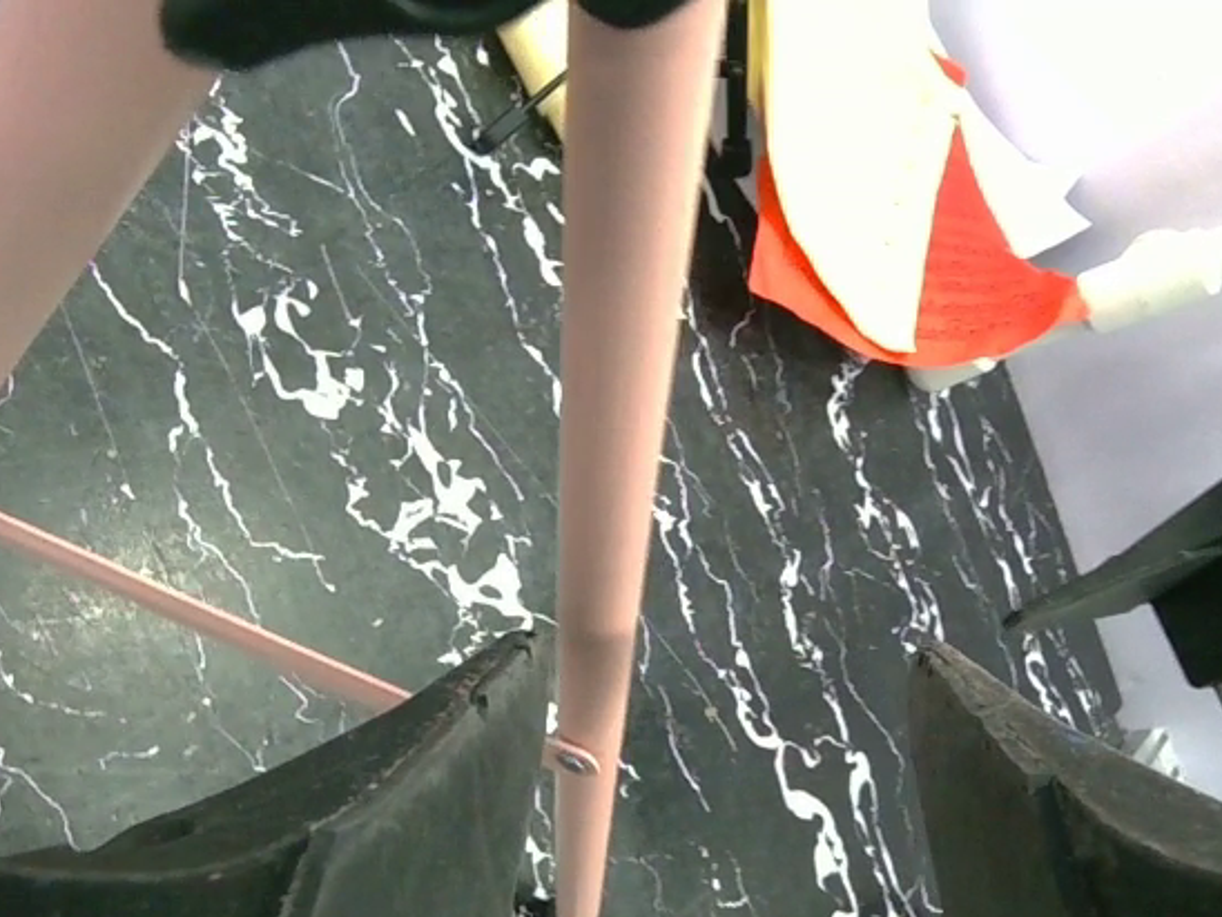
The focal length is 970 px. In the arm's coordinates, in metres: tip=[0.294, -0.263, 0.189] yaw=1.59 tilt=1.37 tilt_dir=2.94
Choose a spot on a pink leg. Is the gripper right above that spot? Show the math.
Pink leg: pixel (641, 79)
Spot straight below the gripper: (607, 688)
Offset right in the image ≈ -0.065 m, after correcting for the viewing angle (in raw pixels, the point is right of the landing spot)
Offset up in the image ≈ 0.030 m
Image right, in the arm's axes = (cos(yaw), sin(yaw)) = (cos(1.59), sin(1.59)) = (-0.019, 1.000)
Image up, in the arm's axes = (-sin(yaw), cos(yaw)) = (-1.000, -0.019)
Move = offset right * image right + offset up * image up = -0.065 * (-0.019, 1.000) + 0.030 * (-1.000, -0.019) = (-0.029, -0.066) m
New position = tip + move = (0.294, -0.263) + (-0.029, -0.066) = (0.265, -0.329) m
Distance to move = sqrt((-0.029)^2 + (-0.066)^2) = 0.072 m
Lined up (within 0.02 m)? 0.072 >= 0.02, so no
